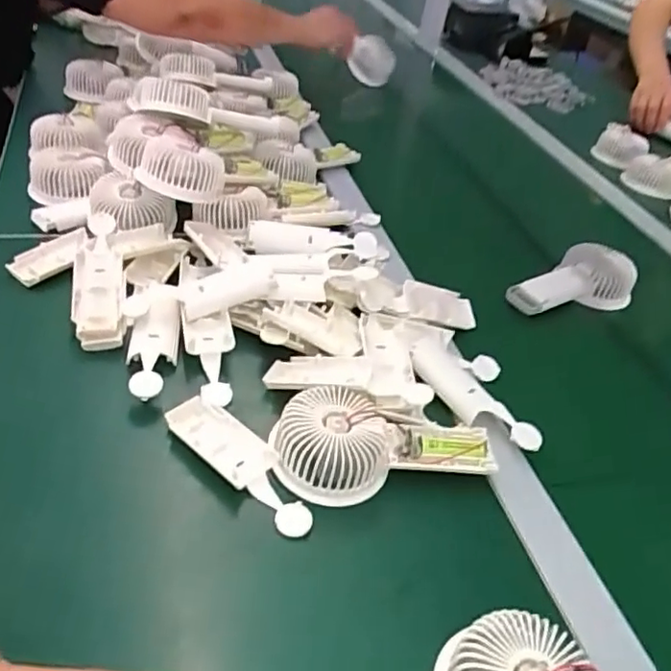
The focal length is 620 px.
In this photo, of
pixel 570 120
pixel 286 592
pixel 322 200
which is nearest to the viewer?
pixel 286 592

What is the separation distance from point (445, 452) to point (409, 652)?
140mm

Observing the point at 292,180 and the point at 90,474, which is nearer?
the point at 90,474

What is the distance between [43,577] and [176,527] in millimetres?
92

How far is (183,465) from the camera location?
1.504ft

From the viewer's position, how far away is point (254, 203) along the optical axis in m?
0.691

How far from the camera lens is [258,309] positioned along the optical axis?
57.5 centimetres

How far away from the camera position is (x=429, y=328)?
0.578 metres

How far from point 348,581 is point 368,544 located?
0.026m

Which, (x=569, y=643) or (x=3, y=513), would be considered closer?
(x=569, y=643)

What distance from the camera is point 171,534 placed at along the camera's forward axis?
433mm

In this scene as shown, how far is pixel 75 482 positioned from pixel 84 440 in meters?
0.034

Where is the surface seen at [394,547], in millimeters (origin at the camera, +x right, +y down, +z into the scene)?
(38, 140, 413)

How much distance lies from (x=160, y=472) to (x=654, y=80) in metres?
1.238

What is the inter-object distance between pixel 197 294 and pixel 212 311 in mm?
21

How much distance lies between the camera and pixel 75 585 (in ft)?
1.375

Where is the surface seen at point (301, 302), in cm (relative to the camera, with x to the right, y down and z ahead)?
(-3.1, -3.0, 57.5)

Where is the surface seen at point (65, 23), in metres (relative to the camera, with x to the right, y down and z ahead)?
(-0.492, -0.568, 1.115)

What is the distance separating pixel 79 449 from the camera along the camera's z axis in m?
0.467

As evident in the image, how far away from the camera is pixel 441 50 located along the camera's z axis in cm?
147.3

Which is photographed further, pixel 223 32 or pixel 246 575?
pixel 223 32

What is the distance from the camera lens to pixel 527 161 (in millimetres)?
1088

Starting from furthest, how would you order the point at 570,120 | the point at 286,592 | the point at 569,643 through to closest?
the point at 570,120 > the point at 286,592 > the point at 569,643
